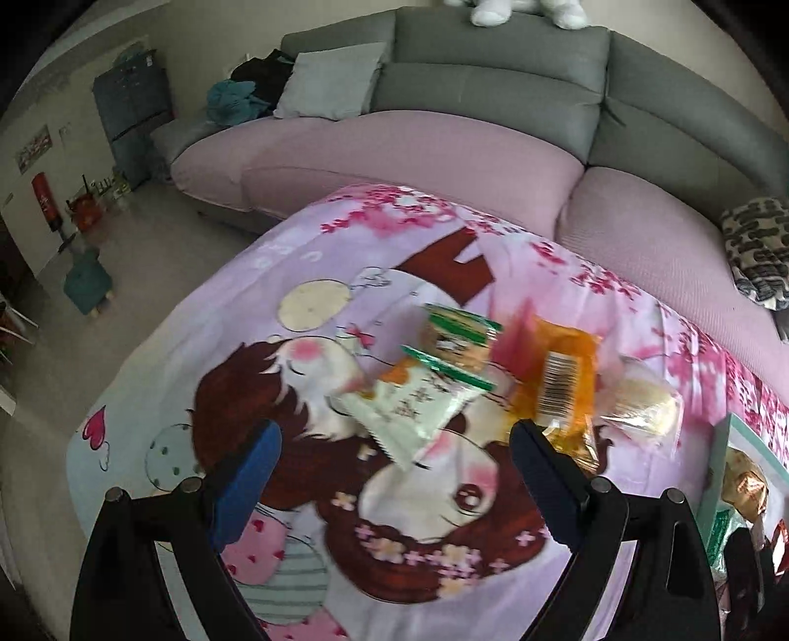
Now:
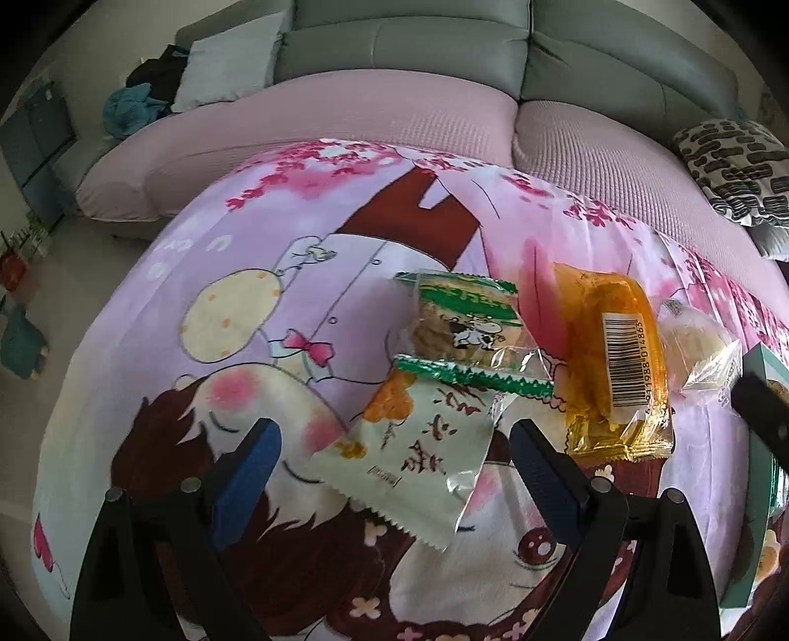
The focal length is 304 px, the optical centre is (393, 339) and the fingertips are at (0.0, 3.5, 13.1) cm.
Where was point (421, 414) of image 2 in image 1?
[413, 384]
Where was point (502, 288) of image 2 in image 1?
[489, 325]
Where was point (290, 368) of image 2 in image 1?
[345, 345]
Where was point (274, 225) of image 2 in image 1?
[352, 252]
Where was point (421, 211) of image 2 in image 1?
[455, 264]
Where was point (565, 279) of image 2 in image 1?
[540, 328]
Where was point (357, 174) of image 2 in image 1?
[419, 225]
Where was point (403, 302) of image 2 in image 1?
[424, 322]
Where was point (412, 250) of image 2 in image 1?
[440, 290]
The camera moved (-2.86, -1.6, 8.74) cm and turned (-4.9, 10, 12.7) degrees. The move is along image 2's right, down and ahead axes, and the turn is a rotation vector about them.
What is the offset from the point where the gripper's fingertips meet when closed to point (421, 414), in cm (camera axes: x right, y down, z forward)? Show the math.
Same point in image 1: (413, 384)
Lens distortion: small
Without the rotation = (413, 384) rotated by (4.9, -10, -12.7) degrees = (367, 358)
Parallax in y = 358 - 414 = -56 px
Pixels from centre = 358 - 339 = 19 px
Depth = (focal length · move down - pixels from centre · move ahead) / parallax = (304 · (-1.6) - 19 · 8.74) / (-56) = (-486.4 - 166.06) / (-56) = -652.46 / (-56) = 11.7 cm
Right of the camera = (x - centre x) · depth / focal length = (421 - 393) · 11.7 / 304 = 1.1 cm
Down from the camera = (y - centre y) · depth / focal length = (414 - 339) · 11.7 / 304 = 2.9 cm
From the fingertips = (right, down, depth) - fingertips = (1.1, 2.9, 11.7) - (0.0, 3.5, 13.1) = (1.1, -0.6, -1.4) cm
Between the fingers? yes
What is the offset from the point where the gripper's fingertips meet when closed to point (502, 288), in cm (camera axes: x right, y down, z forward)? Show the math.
Same point in image 1: (489, 325)
Lens distortion: small
Without the rotation = (489, 325) rotated by (4.9, -10, -12.7) degrees = (426, 285)
Parallax in x = 426 - 502 = -76 px
Pixels from centre = 426 - 393 = 33 px
Depth = (focal length · move right - pixels from centre · move ahead) / parallax = (304 · (-2.86) - 33 · 8.74) / (-76) = (-869.44 - 288.42) / (-76) = -1157.86 / (-76) = 15.2 cm
Right of the camera ≈ 5.8 cm
Down from the camera ≈ -2.7 cm
From the fingertips = (right, down, depth) - fingertips = (5.8, -2.7, 15.2) - (0.0, 3.5, 13.1) = (5.8, -6.2, 2.1) cm
Between the fingers? no
